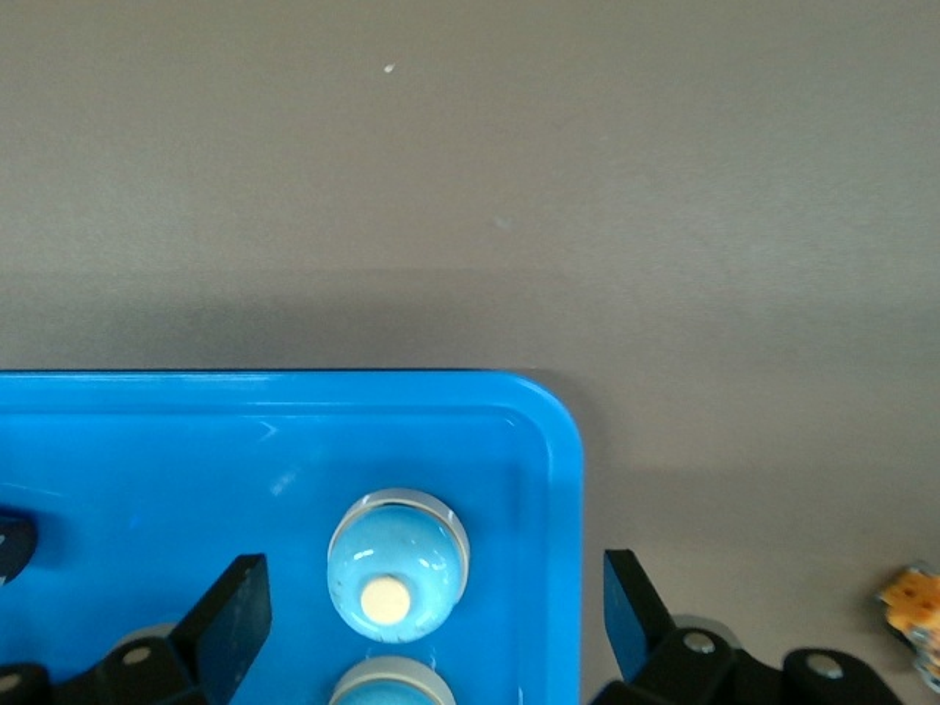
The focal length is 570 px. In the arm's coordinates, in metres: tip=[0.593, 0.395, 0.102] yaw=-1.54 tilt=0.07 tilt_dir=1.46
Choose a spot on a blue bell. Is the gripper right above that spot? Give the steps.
Blue bell: pixel (397, 564)
Going straight down, the gripper lands at: (462, 463)
Error right in the picture ≈ -0.023 m
Error up in the picture ≈ -0.031 m
Picture right, in the arm's axes = (cos(yaw), sin(yaw)) = (cos(-1.54), sin(-1.54)) = (0.031, -1.000)
Picture up, in the arm's axes = (-sin(yaw), cos(yaw)) = (1.000, 0.031)
Move = error right · picture right + error up · picture up = -0.023 · (0.031, -1.000) + (-0.031) · (1.000, 0.031) = (-0.032, 0.022) m
New position = tip + move = (0.593, 0.395) + (-0.032, 0.022) = (0.561, 0.417) m
Distance to move = √((-0.032)² + 0.022²) = 0.039 m
Lined up (within 0.02 m)? 0.039 ≥ 0.02, so no
